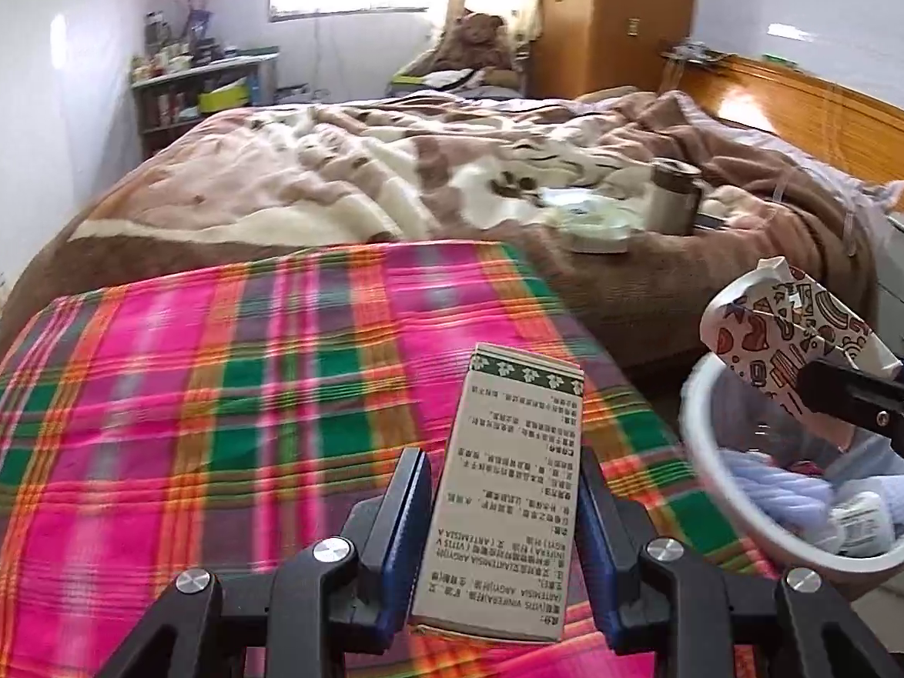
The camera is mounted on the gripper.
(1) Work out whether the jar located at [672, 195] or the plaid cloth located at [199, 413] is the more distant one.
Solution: The jar is deeper.
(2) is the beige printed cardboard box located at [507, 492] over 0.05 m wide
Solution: no
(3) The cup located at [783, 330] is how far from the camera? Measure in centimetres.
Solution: Somewhere near 14.6 cm.
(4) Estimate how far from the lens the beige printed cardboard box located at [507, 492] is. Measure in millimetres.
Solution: Somewhere near 96 mm.
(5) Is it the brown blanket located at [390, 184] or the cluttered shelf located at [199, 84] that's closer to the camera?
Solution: The brown blanket is nearer the lens.
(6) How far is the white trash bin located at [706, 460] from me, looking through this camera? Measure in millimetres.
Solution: About 286 mm.
